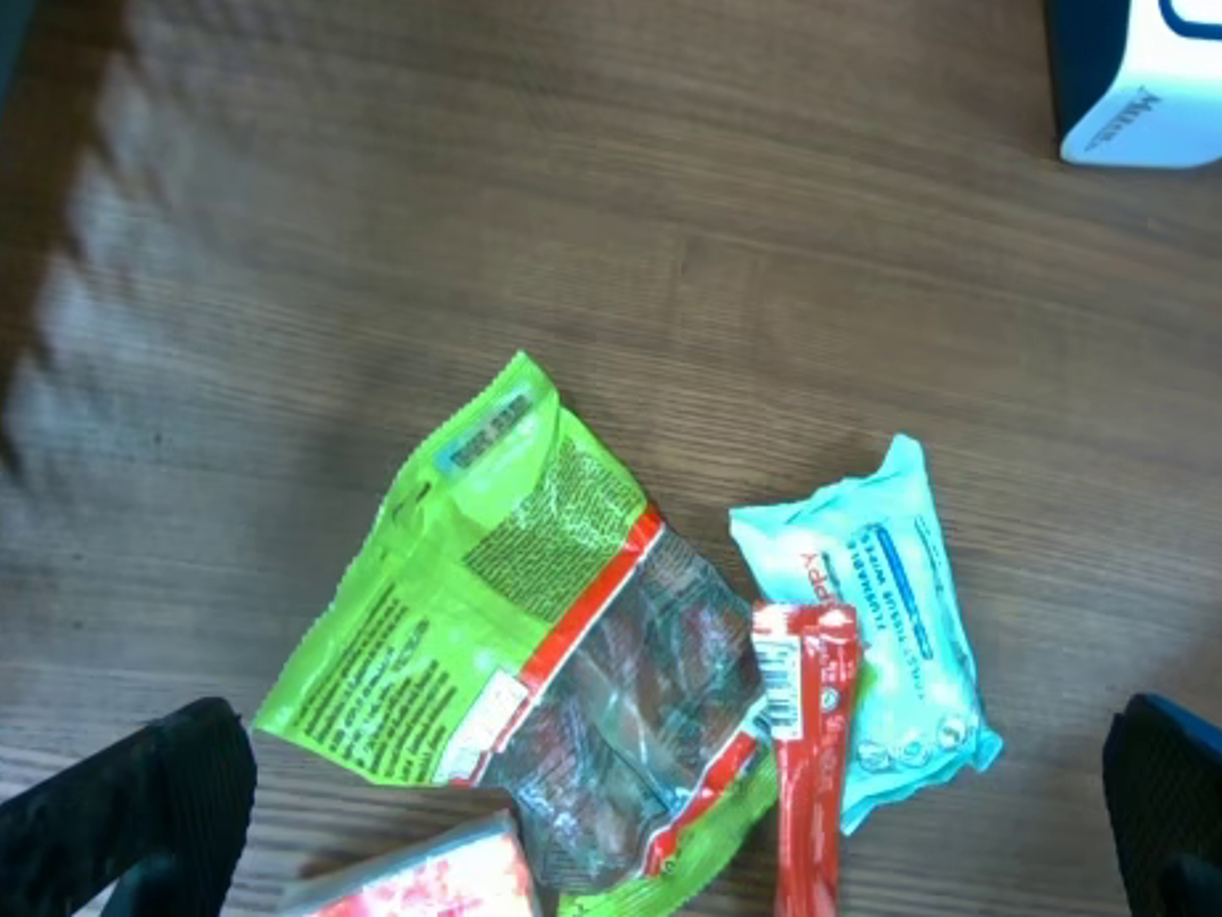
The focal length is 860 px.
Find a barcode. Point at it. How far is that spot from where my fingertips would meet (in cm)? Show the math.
Where the fingertips would meet: pixel (675, 746), depth ≈ 9.5 cm
Barcode: pixel (777, 647), depth ≈ 28.0 cm
Ahead = object depth - fingertip depth = 28.0 - 9.5 = 18.5 cm
Right of the fingertips ≈ 3.1 cm
Down from the fingertips ≈ 3.3 cm
Straight-line distance = sqrt(ahead^2 + right^2 + down^2) = sqrt(18.5^2 + 3.1^2 + 3.3^2) = 19.0 cm
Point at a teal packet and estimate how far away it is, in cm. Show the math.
Position in the image: (844, 547)
Opposite edges: (825, 489), (936, 782)
Size in pixels = sqrt((936 - 825)^2 + (782 - 489)^2) = 313 px
True size ≈ 11.0 cm
Distance from the camera = focal length * true size / size in pixels = 860 * 11.0 / 313 = 30.2 cm
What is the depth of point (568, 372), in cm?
32.1
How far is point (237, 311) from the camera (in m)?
0.30
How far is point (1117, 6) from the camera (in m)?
0.33
